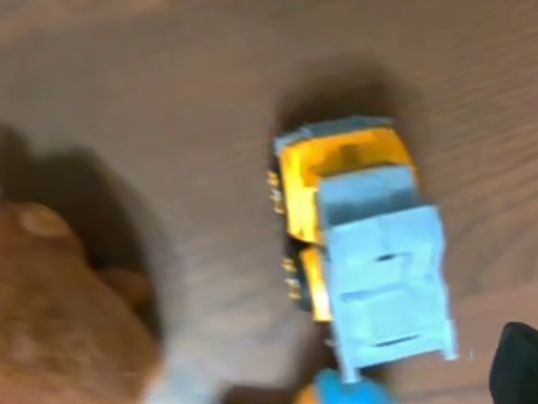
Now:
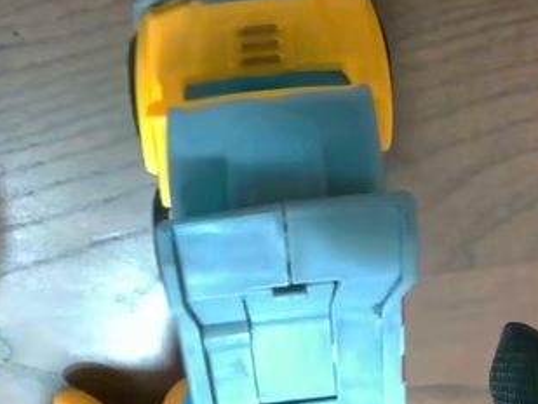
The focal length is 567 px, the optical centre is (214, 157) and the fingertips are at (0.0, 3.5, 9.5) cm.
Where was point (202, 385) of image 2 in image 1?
[344, 333]
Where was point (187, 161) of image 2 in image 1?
[329, 204]
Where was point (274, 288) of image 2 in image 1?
[378, 257]
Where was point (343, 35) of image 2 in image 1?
[389, 147]
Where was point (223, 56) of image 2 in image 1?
[334, 160]
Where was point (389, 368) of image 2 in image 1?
[440, 316]
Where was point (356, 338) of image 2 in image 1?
[420, 298]
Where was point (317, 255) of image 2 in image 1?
[398, 237]
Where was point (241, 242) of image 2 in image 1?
[361, 235]
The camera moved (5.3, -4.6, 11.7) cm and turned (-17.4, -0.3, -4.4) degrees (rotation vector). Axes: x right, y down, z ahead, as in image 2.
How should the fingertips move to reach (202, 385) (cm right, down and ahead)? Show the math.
Match in image 1: (344, 333)
Lens distortion: small
Without the rotation = (344, 333) rotated by (17.4, 0.3, 4.4) degrees = (334, 165)
Disparity in y = 165 − 385 = -220 px
Pixels from centre = 165 − 157 = 8 px
Depth = (focal length × move down − pixels from centre × move ahead) / disparity = (567 × (-4.6) − 8 × 11.7) / (-220) = (-2608.2 − 93.6) / (-220) = -2701.8 / (-220) = 12.3 cm
Right of the camera = (x − centre x) × depth / focal length = (202 − 214) × 12.3 / 567 = -0.3 cm
Down from the camera = (y − centre y) × depth / focal length = (385 − 157) × 12.3 / 567 = 4.9 cm
From the fingertips = (right, down, depth) − fingertips = (-0.3, 4.9, 12.3) − (0.0, 3.5, 9.5) = (-0.3, 1.4, 2.8) cm
Would closing now pinch that exact spot? no
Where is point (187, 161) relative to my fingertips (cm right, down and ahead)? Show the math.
Match in image 1: (329, 204)
Lens distortion: small
Without the rotation = (329, 204) rotated by (17.4, 0.3, 4.4) degrees = (337, 39)
Disparity in x = 337 − 187 = 150 px
Pixels from centre = 337 − 214 = 123 px
Depth = (focal length × move right − pixels from centre × move ahead) / disparity = (567 × 5.3 − 123 × 11.7) / 150 = (3005.1 − 1439.1) / 150 = 1566 / 150 = 10.4 cm
Right of the camera = (x − centre x) × depth / focal length = (187 − 214) × 10.4 / 567 = -0.5 cm
Down from the camera = (y − centre y) × depth / focal length = (161 − 157) × 10.4 / 567 = 0.1 cm
From the fingertips = (right, down, depth) − fingertips = (-0.5, 0.1, 10.4) − (0.0, 3.5, 9.5) = (-0.5, -3.4, 0.9) cm
Would closing now pinch that exact spot? no
